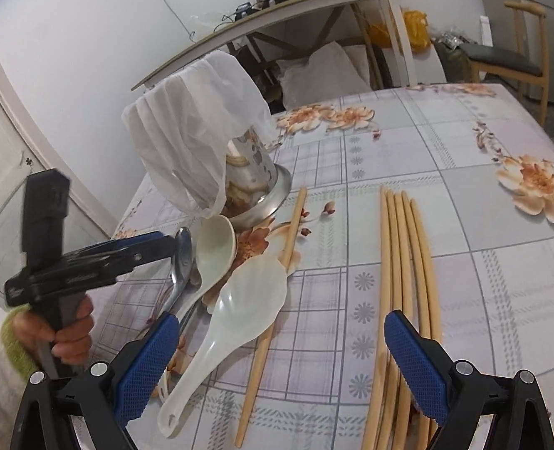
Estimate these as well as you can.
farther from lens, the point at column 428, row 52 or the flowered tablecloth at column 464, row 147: The point at column 428, row 52.
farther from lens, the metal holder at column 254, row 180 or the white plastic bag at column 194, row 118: The metal holder.
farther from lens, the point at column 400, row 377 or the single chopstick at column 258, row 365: The single chopstick at column 258, row 365.
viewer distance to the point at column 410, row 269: 16cm.
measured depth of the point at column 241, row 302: 19cm.
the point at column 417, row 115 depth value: 29cm.
